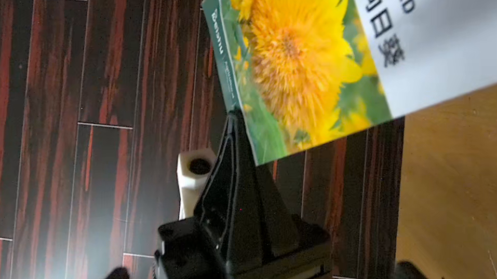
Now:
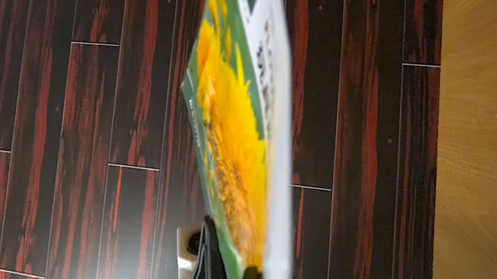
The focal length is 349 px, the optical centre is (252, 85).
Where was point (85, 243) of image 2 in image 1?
[56, 203]
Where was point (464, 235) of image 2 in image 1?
[429, 175]
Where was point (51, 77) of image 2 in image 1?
[13, 33]
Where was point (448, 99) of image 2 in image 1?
hidden
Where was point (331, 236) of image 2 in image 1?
[303, 188]
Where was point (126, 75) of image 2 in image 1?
[96, 32]
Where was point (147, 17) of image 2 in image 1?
out of view
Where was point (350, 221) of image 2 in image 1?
[322, 173]
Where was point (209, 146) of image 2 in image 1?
moved
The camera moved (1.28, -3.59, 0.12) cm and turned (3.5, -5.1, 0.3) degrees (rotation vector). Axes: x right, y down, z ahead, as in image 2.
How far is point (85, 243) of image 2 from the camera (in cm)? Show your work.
Match in image 1: (56, 203)
Lens distortion: small, but non-square pixels can throw off triangulation
Depth: about 71.2 cm
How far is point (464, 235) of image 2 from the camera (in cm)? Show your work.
Match in image 1: (429, 175)
Lens distortion: small, but non-square pixels can throw off triangulation
Depth: about 44.0 cm
